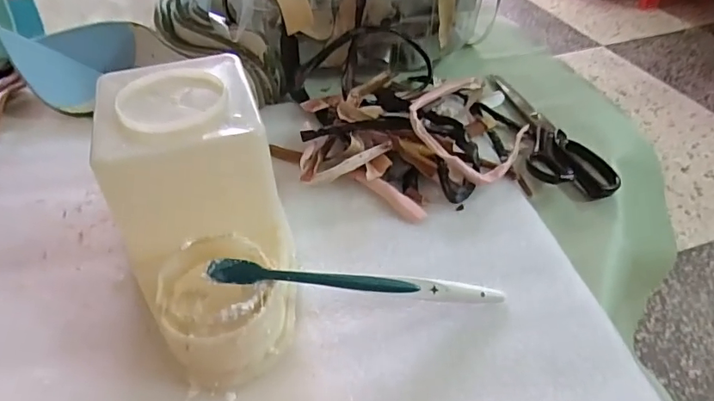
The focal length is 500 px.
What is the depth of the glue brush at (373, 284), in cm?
30.9
